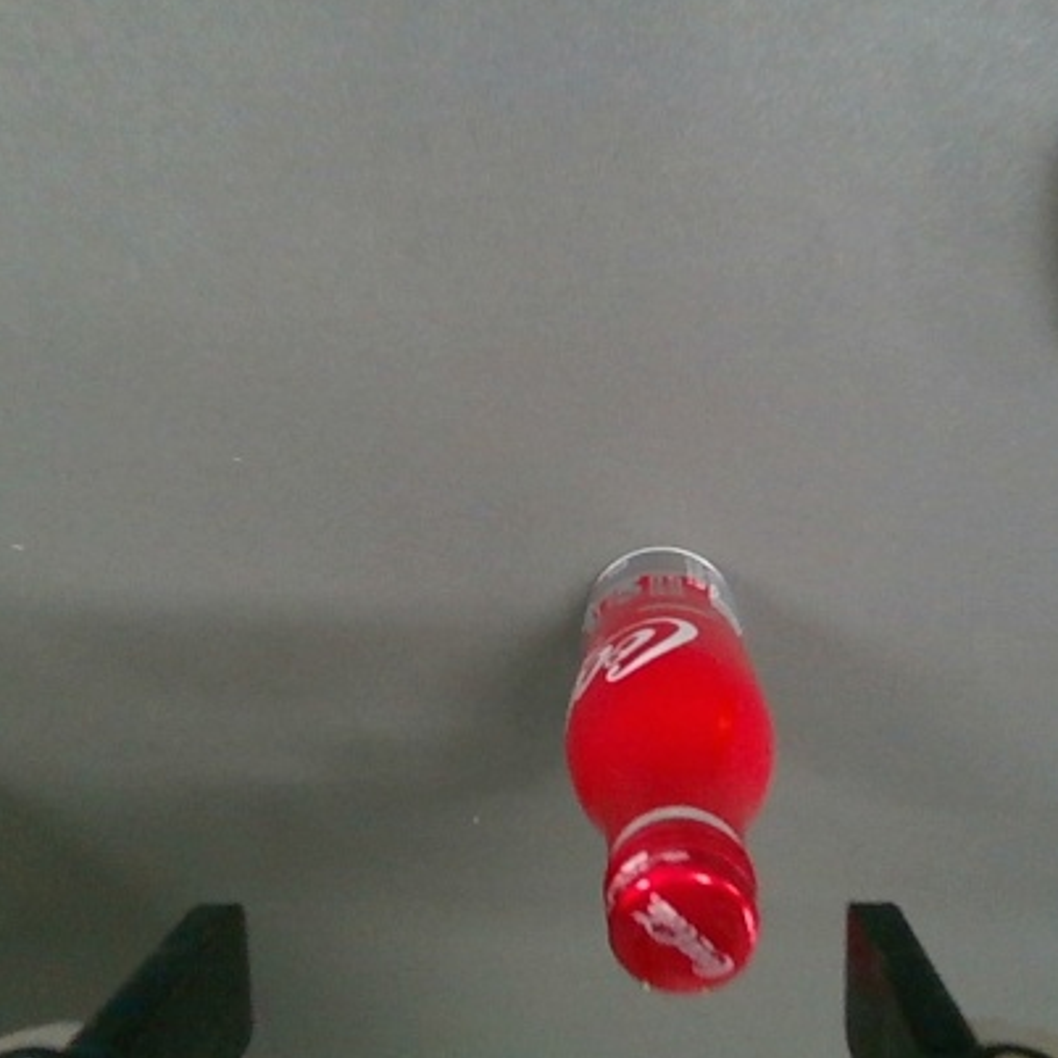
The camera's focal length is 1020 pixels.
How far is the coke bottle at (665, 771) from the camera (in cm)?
22.6
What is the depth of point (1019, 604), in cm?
35.6
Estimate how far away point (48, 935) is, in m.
0.39
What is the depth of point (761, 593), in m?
0.36
